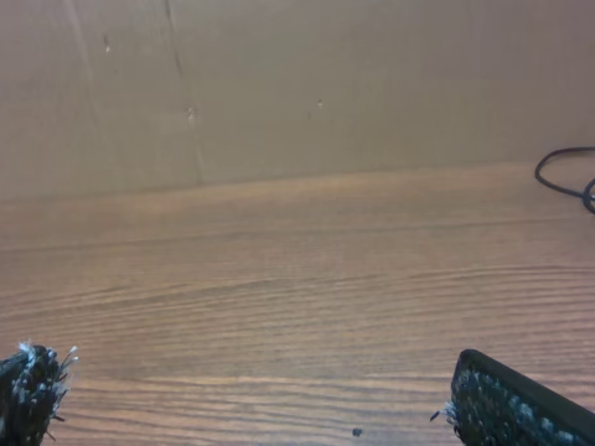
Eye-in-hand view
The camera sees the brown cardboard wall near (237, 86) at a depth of 57 centimeters.
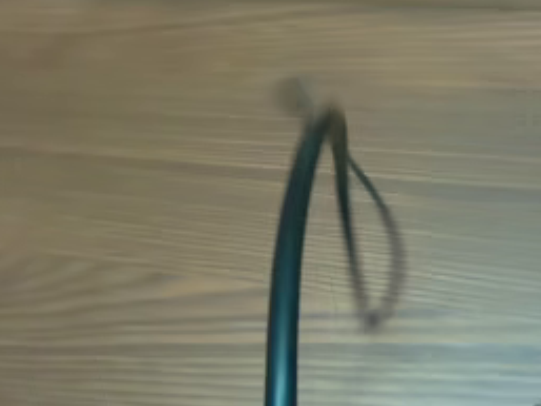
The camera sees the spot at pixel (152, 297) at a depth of 49 centimeters.
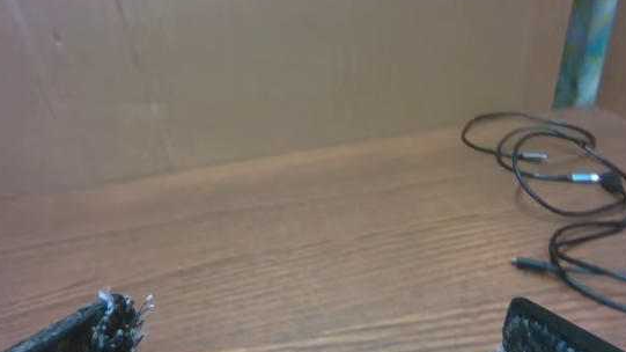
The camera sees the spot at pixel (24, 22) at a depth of 53 centimeters.
